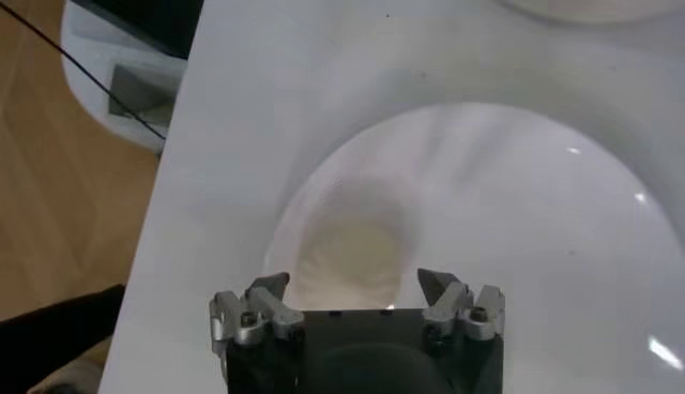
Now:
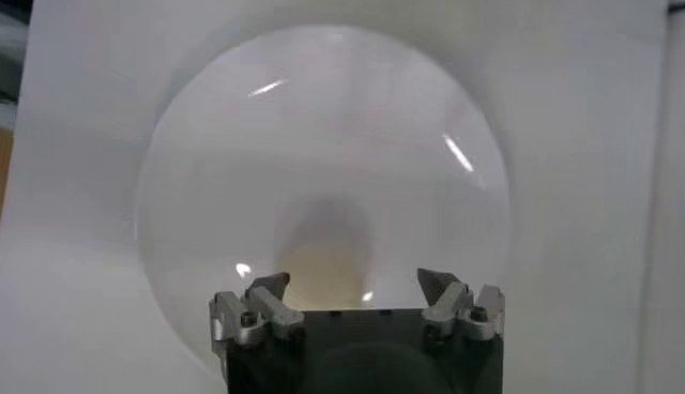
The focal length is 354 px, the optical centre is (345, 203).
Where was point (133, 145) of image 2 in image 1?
[261, 206]
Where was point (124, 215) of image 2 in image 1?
[244, 279]
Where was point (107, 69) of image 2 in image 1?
[246, 125]
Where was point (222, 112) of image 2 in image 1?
[359, 185]
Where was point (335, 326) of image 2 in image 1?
on the gripper
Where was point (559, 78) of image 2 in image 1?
out of view
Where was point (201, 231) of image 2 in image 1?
[320, 309]
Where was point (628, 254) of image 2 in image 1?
out of view
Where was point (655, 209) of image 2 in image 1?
out of view
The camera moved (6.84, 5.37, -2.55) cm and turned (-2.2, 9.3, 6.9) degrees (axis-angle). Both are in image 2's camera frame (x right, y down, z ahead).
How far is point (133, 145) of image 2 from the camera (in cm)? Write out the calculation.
In image 1: (261, 206)
Lens distortion: small
Without the rotation = (261, 206) rotated by (2.2, -9.3, -6.9) degrees = (198, 206)
Shift in x = 198 - 133 = 65 px
Pixels from centre = 198 - 345 = -147 px
Depth = (focal length · move right - pixels from centre · move ahead) / shift = (354 · 6.84 - (-147) · (-2.55)) / 65 = (2421.36 - 374.85) / 65 = 2046.51 / 65 = 31.5 cm
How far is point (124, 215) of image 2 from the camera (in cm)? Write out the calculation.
In image 1: (244, 279)
Lens distortion: small
Without the rotation = (244, 279) rotated by (2.2, -9.3, -6.9) degrees = (189, 285)
Shift in y = 285 - 215 = 70 px
Pixels from centre = 285 - 203 = 82 px
Depth = (focal length · move down - pixels from centre · move ahead) / shift = (354 · 5.37 - 82 · (-2.55)) / 70 = (1900.98 - (-209.1)) / 70 = 2110.08 / 70 = 30.1 cm
